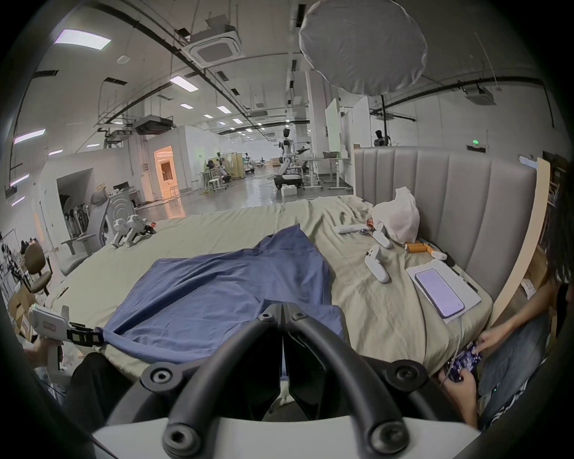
closest between the surface at (346, 122) and the surface at (178, 231) - the surface at (178, 231)
distance from the surface at (273, 137) to the surface at (380, 294) - 7.3m
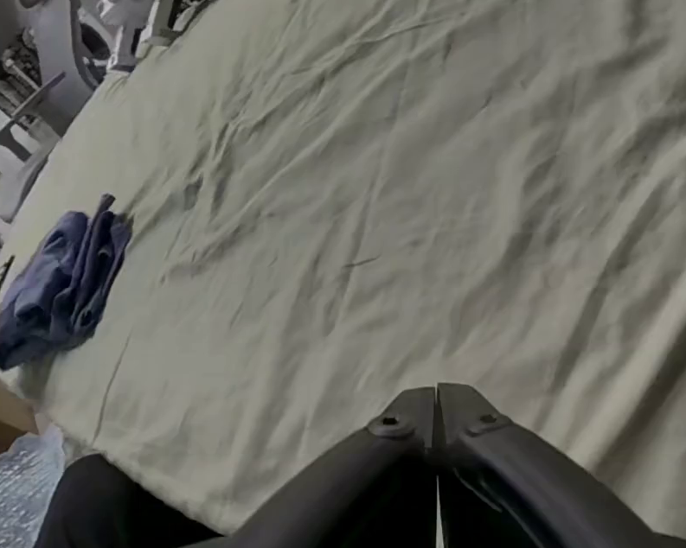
closest between the surface at (542, 363) and the surface at (258, 412) - the surface at (542, 363)
distance from the surface at (258, 412) to the surface at (678, 212) - 0.2m
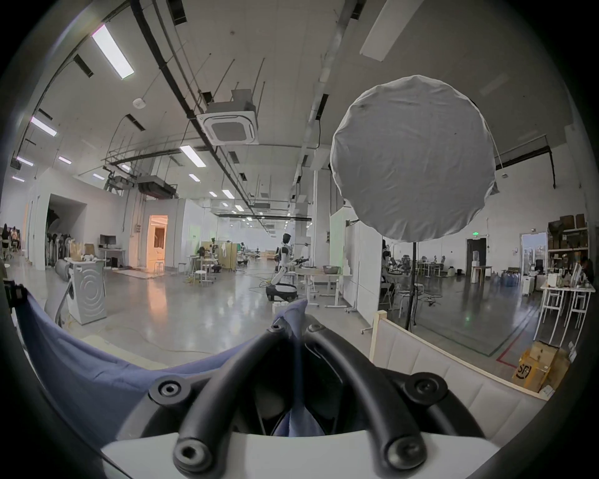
closest between the surface at (186, 108) and the surface at (174, 182) - the surface at (186, 108)
distance from the surface at (307, 188) to the surface at (272, 188) - 1.6m
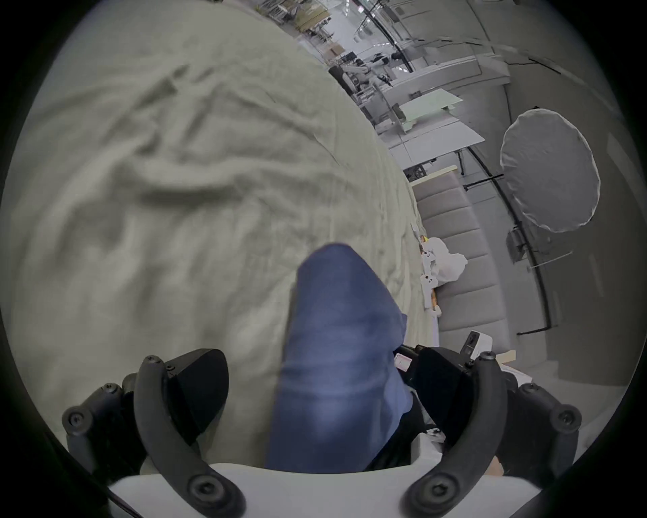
closest between the surface at (448, 259) and the surface at (360, 119) - the surface at (360, 119)
distance from the surface at (418, 124) to the surface at (433, 148) - 1.2m
